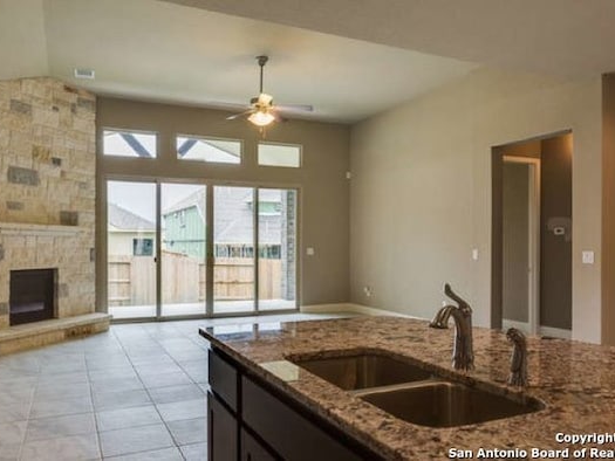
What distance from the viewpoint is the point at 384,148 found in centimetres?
830

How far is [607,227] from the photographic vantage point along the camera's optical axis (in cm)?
493

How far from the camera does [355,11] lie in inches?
134

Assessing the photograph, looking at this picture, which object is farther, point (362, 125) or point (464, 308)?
point (362, 125)

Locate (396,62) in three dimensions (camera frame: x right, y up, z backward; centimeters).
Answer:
(106, 201, -595)

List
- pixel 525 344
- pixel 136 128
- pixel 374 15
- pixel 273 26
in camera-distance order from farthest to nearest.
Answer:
pixel 136 128 > pixel 273 26 > pixel 374 15 > pixel 525 344

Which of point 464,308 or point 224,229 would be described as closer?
point 464,308

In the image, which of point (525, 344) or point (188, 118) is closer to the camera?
point (525, 344)

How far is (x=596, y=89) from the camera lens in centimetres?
499

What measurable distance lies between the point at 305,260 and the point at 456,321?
7.15 metres

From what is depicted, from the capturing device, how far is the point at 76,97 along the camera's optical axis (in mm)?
6969

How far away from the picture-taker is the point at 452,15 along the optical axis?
11.6 ft

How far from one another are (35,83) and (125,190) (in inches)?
76.6

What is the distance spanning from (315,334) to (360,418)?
106cm

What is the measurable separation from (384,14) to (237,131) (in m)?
5.08

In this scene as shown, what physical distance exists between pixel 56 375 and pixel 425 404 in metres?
4.26

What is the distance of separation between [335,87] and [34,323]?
511 centimetres

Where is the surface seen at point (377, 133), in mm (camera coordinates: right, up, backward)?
(1189, 1644, -8456)

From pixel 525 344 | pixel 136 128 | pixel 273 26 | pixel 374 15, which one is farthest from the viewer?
pixel 136 128

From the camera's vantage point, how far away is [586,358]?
1793mm

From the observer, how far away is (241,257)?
8336mm

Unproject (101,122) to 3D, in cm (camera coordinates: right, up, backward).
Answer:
(-314, 165, -734)

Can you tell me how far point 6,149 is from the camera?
596 cm
